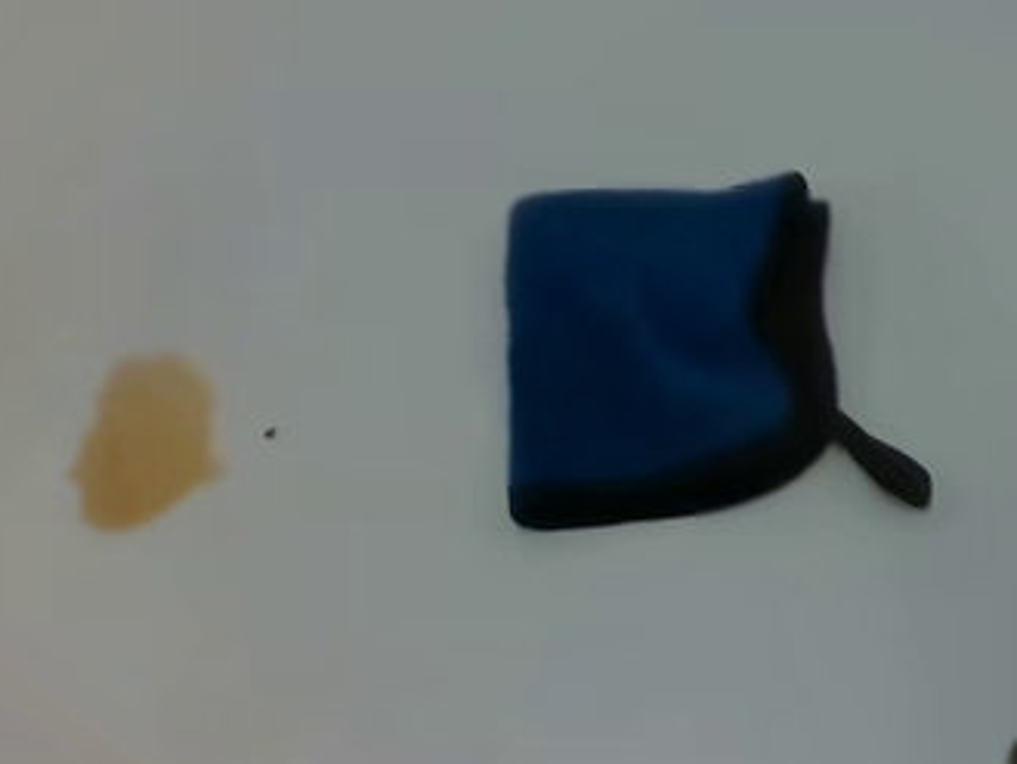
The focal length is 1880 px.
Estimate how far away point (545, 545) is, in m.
0.573
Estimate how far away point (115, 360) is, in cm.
63.9
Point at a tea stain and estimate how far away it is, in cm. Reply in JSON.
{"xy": [149, 446], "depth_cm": 61.6}
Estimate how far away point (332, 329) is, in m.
0.634
